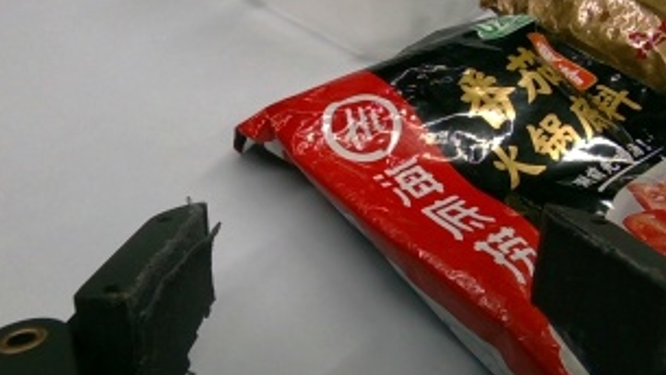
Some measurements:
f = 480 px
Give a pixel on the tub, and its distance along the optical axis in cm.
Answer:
not visible
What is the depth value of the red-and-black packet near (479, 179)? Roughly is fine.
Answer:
roughly 16 cm
